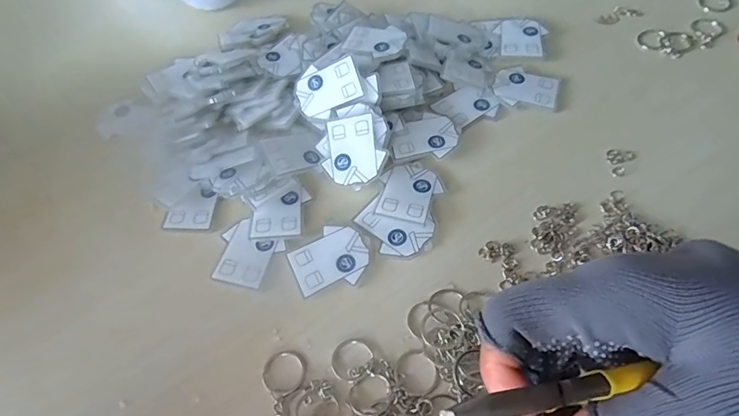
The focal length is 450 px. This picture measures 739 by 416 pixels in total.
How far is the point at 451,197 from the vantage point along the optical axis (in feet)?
1.037

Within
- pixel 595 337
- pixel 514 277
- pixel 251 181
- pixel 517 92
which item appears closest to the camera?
pixel 595 337

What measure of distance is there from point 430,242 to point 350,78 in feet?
0.448

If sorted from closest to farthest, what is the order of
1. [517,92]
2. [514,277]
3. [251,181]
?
[514,277] < [251,181] < [517,92]

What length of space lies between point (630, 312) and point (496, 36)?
0.316 m

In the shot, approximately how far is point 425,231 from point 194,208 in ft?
0.549

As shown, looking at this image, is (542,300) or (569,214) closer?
(542,300)

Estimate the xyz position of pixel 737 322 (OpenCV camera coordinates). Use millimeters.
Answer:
(107, 33, 132)

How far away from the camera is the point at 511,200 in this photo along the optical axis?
312 mm

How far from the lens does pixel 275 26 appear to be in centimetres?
42.3

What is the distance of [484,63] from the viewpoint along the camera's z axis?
0.381 metres

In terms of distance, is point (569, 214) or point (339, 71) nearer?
point (569, 214)

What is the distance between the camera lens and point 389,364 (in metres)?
0.260

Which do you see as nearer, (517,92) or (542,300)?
(542,300)

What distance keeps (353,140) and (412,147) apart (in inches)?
1.75

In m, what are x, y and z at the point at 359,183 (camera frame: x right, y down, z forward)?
(-0.007, -0.017, 0.322)

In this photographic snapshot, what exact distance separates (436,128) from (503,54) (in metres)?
0.103

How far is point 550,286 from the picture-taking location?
0.493ft

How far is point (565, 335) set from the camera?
5.76 inches

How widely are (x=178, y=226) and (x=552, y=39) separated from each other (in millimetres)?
340

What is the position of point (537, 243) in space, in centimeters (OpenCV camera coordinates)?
(10.7, 2.3, 29.0)

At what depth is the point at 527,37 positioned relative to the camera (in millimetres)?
390

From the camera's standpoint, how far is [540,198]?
1.019 feet
